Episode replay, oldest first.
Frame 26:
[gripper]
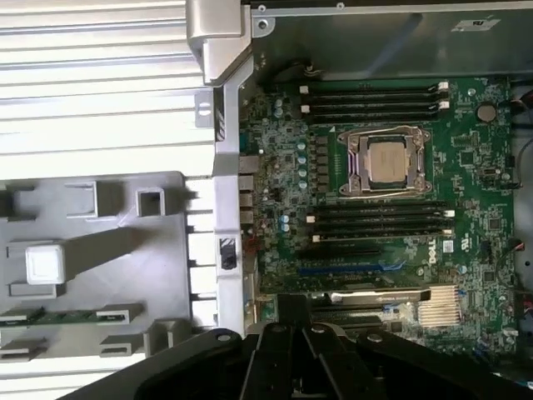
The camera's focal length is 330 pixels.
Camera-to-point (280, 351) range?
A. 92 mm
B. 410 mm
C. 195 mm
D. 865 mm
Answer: A
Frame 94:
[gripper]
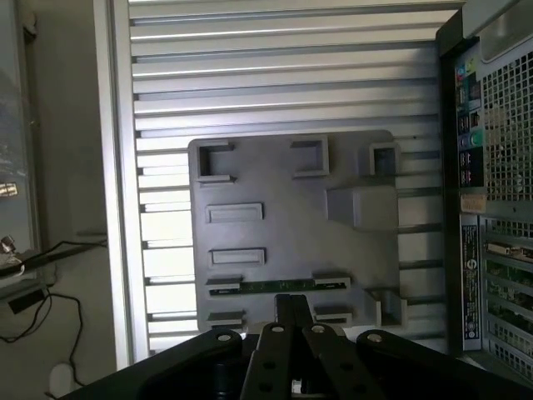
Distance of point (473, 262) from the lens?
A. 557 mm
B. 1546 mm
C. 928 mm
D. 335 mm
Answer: D
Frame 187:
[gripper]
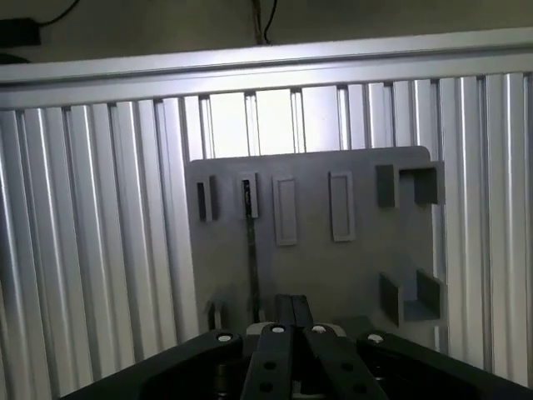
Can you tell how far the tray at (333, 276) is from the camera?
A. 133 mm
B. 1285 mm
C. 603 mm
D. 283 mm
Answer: D
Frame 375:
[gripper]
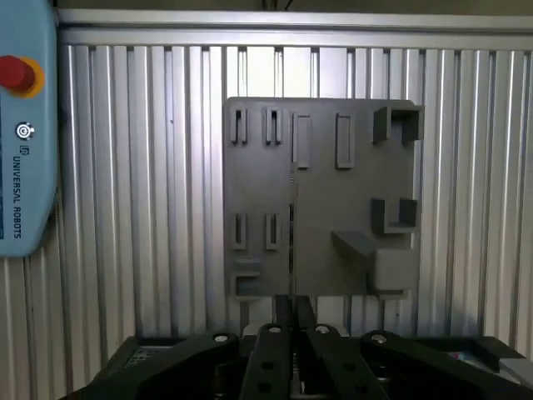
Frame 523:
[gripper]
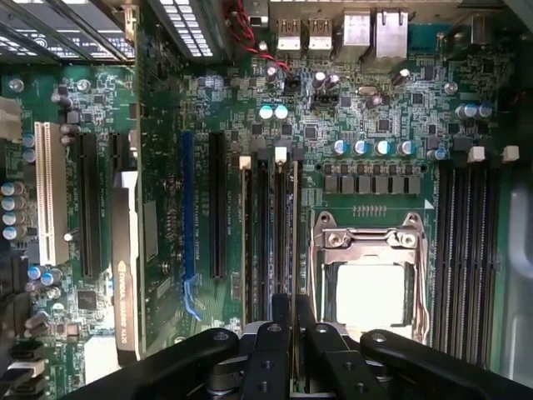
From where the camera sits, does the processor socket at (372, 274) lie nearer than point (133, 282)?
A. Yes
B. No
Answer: B
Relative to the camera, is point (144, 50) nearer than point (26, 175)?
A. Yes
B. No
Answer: A
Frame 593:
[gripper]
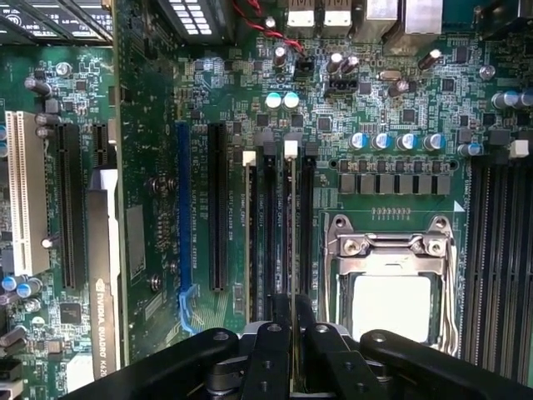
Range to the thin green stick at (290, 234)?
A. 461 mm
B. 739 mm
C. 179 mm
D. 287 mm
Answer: C
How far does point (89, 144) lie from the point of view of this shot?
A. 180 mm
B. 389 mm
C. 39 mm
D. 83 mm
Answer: A
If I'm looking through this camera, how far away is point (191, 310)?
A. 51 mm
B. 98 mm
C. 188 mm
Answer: C
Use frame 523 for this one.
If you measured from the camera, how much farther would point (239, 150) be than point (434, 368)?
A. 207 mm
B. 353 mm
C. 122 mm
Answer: C
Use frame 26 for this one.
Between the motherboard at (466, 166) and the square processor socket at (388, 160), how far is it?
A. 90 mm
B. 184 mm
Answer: A
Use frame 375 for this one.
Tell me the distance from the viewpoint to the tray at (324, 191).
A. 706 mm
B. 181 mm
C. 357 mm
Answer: C
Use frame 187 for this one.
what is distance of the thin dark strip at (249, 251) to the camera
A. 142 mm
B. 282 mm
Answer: B
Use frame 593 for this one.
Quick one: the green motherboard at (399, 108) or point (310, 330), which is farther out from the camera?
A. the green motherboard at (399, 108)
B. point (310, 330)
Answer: A
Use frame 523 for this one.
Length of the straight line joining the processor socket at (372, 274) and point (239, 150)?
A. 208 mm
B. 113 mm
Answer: B
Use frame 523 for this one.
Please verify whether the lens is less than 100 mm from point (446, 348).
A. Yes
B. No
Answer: B
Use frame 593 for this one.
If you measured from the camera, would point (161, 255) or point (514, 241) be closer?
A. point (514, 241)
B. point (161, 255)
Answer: B
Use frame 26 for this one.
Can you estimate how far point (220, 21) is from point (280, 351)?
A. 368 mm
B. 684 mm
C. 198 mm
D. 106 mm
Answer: C
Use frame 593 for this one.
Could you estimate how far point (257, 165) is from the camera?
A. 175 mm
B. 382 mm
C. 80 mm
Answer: A
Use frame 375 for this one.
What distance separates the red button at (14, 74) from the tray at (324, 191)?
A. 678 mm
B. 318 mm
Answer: B
